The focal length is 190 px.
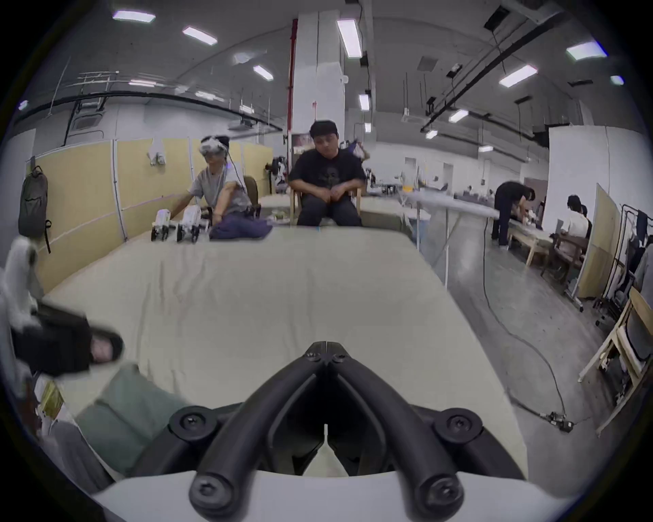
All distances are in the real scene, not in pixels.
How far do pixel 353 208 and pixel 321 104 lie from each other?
337.9 cm

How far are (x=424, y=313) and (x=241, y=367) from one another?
414 mm

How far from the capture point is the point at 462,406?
0.200 metres

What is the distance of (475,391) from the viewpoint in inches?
8.53

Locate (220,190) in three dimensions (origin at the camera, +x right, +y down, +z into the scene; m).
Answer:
(-0.754, -0.506, 1.192)

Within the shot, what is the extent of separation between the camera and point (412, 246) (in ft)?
2.745

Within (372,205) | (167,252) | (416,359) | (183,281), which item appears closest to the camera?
(416,359)

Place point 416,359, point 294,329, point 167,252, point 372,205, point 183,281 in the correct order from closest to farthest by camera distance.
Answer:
point 416,359, point 294,329, point 183,281, point 167,252, point 372,205

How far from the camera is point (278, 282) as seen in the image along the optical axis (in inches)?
21.54

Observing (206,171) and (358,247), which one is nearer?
(358,247)

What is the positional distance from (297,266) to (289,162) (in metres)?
3.636

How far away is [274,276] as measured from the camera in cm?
58.0

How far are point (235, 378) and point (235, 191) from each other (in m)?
1.349

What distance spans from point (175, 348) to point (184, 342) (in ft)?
0.086

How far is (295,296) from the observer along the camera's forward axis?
488mm

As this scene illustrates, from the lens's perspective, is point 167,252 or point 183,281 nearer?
point 183,281

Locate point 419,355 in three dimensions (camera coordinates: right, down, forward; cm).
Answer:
(17.6, 17.8, 31.0)

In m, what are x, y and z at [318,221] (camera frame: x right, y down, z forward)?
(-0.057, -0.284, 1.346)

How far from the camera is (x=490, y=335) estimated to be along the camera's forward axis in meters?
0.911

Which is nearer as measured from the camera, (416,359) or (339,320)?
(416,359)

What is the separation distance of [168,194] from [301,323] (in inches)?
83.92

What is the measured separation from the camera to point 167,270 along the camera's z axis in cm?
58.8

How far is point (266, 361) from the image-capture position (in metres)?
0.305
